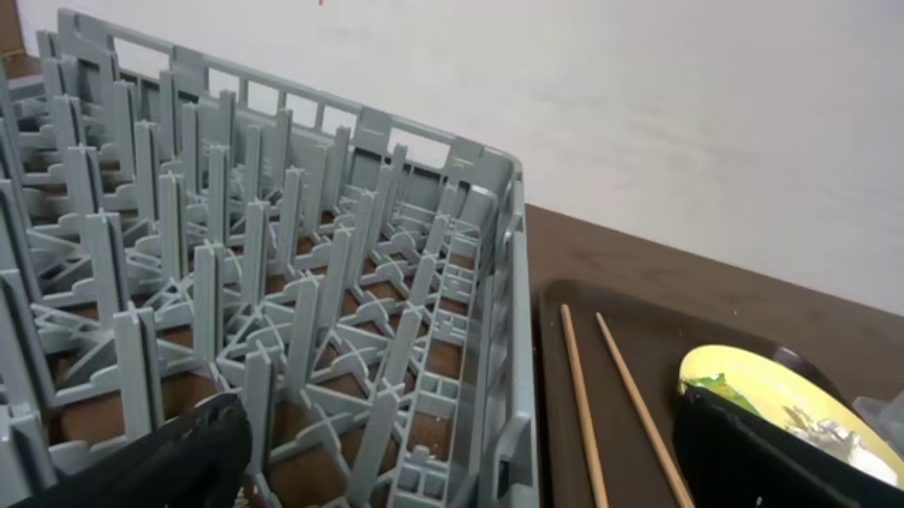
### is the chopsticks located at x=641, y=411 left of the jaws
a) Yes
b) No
b) No

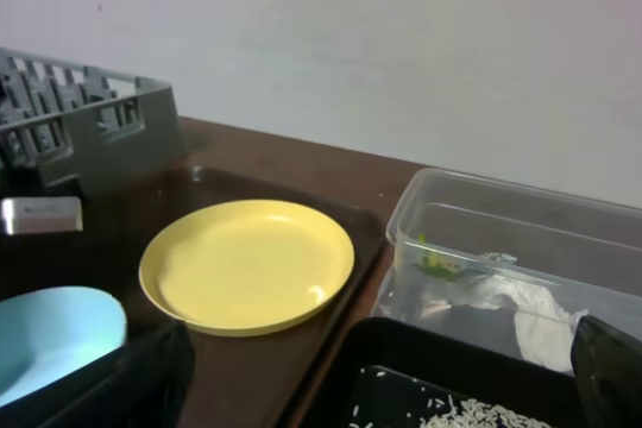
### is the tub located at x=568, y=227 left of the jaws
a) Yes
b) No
b) No

